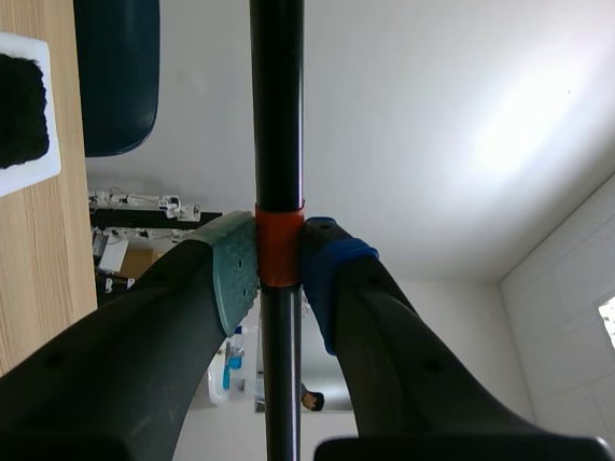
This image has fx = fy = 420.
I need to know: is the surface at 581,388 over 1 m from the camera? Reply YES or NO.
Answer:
YES
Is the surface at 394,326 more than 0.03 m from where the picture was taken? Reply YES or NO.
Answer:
YES
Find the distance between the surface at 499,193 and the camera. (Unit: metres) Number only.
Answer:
1.98
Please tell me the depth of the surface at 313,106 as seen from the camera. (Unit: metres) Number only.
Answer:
1.52
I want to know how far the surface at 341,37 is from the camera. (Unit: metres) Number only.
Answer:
1.30
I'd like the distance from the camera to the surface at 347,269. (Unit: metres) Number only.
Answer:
0.09
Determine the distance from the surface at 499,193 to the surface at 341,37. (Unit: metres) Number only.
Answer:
1.14
